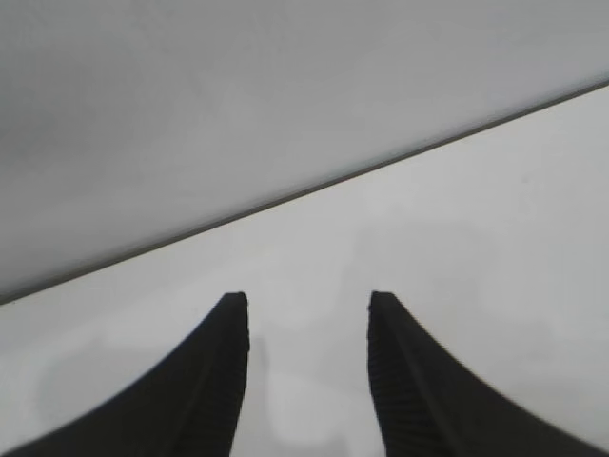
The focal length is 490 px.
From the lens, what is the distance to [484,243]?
33.6 cm

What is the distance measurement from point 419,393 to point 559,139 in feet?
1.185

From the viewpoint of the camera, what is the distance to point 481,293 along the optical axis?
1.049ft

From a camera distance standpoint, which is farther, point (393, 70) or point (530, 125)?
point (530, 125)

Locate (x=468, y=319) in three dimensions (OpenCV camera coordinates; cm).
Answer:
(10.0, 6.5, 31.1)

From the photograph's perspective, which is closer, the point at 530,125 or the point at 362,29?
the point at 362,29

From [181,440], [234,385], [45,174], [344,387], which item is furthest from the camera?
[344,387]

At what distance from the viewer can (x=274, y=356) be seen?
0.940 feet

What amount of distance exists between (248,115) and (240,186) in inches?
2.74

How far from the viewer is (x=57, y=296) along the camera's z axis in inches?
11.09

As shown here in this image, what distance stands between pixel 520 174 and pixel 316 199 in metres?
0.156

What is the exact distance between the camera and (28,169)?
212 millimetres

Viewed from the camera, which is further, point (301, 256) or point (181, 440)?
point (301, 256)

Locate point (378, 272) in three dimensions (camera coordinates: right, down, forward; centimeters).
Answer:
(4.4, 3.7, 31.8)

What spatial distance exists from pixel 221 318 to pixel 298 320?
19.9 cm

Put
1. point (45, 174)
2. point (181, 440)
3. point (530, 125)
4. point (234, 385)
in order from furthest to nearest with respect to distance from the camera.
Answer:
1. point (530, 125)
2. point (45, 174)
3. point (234, 385)
4. point (181, 440)

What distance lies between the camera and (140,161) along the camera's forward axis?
0.241 m

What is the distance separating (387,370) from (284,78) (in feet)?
0.538

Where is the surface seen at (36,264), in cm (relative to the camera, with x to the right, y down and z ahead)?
(-15.5, 2.7, 28.1)

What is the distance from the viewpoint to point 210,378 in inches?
3.22

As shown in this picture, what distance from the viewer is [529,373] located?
0.985 feet

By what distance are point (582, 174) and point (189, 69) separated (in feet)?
1.007

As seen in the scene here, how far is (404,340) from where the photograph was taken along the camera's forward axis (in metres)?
0.096
